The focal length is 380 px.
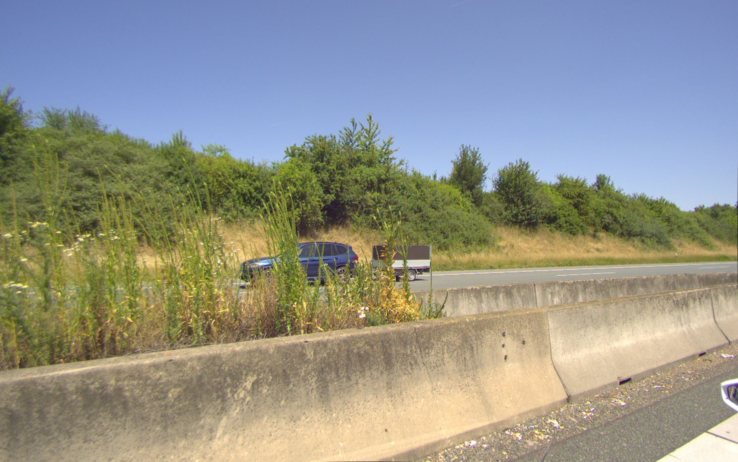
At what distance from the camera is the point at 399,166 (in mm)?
32143

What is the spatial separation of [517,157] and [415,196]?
1658 centimetres

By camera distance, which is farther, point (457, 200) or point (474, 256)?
point (457, 200)

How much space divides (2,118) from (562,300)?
101 ft

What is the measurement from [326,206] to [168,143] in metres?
11.8

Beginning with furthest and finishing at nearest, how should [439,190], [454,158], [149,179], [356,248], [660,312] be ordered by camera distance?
[454,158] > [439,190] > [149,179] > [660,312] > [356,248]

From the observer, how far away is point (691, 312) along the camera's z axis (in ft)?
17.6

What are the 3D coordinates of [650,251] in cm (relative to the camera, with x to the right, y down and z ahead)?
(3322, 203, 4506)

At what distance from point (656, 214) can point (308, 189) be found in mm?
55434

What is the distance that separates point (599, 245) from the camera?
43928 millimetres

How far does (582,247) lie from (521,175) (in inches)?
397

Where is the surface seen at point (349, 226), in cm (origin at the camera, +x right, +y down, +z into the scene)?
(-180, -57, 3009)

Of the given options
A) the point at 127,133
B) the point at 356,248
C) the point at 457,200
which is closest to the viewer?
the point at 356,248

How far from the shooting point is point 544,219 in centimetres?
4495

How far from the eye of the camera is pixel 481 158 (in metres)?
40.6

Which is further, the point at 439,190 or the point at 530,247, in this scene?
the point at 530,247

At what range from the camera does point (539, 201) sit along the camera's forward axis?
136 feet

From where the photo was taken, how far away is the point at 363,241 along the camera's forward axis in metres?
28.3

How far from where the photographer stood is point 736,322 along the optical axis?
5973mm

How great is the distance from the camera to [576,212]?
47.6 meters

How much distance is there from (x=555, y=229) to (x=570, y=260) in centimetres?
1149

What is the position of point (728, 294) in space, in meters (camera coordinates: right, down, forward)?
(5.86, 0.96, 6.22)
